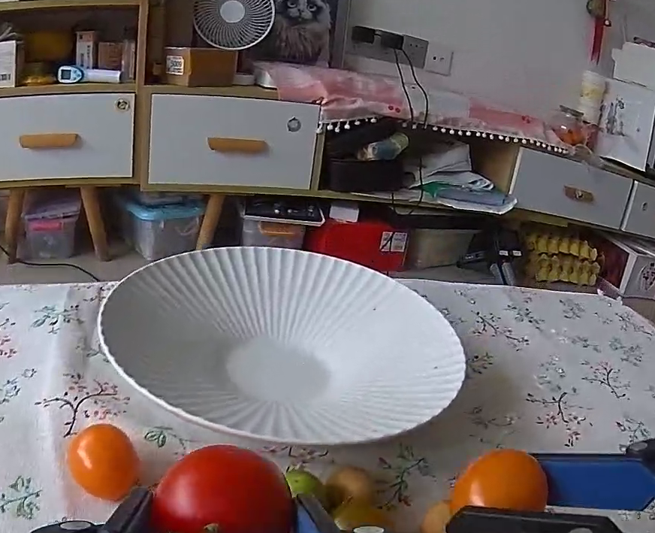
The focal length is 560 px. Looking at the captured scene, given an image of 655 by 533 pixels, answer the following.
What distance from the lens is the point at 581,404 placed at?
371 millimetres

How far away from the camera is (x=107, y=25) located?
113.7 centimetres

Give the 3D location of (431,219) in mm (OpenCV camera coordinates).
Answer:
(259, -120, 1378)

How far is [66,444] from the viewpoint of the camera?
24.3 centimetres

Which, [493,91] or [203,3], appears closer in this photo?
[203,3]

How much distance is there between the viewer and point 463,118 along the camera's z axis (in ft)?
4.24

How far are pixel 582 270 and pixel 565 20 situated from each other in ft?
2.55

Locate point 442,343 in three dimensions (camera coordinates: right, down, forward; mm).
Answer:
(69, 43, 324)

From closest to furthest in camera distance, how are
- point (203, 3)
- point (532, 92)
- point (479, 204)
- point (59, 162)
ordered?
point (59, 162) → point (203, 3) → point (479, 204) → point (532, 92)

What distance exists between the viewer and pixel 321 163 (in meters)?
1.22

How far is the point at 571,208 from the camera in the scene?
4.814 feet

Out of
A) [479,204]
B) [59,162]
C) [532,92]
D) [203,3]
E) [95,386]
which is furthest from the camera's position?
[532,92]

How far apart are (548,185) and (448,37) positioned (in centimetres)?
48.2

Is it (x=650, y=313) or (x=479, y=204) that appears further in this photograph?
(x=650, y=313)

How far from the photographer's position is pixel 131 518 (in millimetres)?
111

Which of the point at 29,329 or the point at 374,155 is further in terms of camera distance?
the point at 374,155

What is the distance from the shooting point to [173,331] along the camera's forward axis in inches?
12.49

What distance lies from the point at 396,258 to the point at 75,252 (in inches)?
29.85

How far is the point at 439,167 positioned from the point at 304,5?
1.687 ft

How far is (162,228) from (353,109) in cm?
49.2

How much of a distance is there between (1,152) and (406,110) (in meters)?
0.86

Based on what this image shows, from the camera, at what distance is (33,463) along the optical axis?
8.93 inches

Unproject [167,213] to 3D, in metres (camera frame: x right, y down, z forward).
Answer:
(-0.345, -0.121, 1.196)
